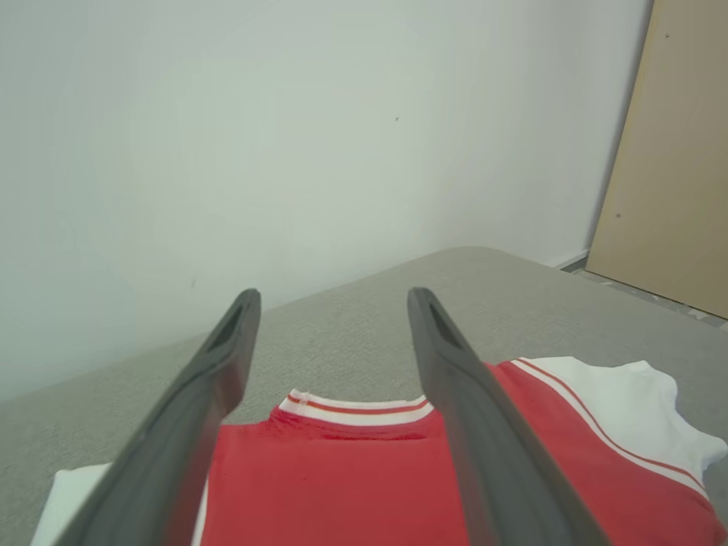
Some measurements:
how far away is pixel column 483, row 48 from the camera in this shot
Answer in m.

0.735 m

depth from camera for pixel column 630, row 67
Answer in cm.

109.7 cm

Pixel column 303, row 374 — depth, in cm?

32.5 cm

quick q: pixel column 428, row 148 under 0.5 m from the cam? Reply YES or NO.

NO

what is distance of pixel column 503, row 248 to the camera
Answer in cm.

99.3 cm

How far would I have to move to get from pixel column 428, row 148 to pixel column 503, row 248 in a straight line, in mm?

397 mm

